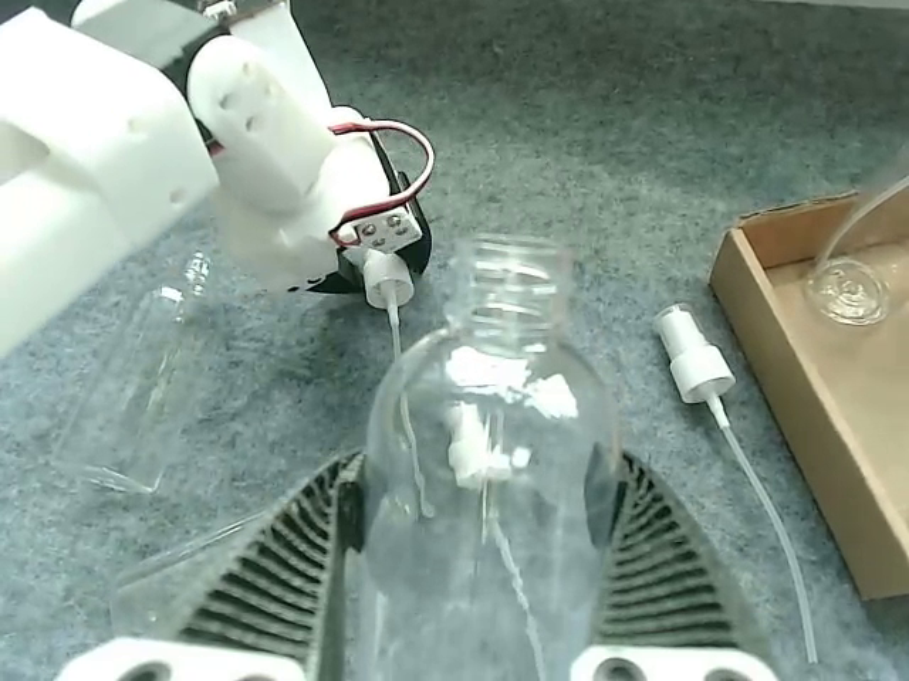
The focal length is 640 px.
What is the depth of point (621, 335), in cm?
30.2
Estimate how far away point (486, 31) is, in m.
0.405
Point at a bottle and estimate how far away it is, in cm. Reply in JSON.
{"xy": [118, 443], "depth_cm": 29.2}
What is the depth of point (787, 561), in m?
0.252
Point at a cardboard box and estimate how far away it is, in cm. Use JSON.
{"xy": [825, 426], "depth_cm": 23.9}
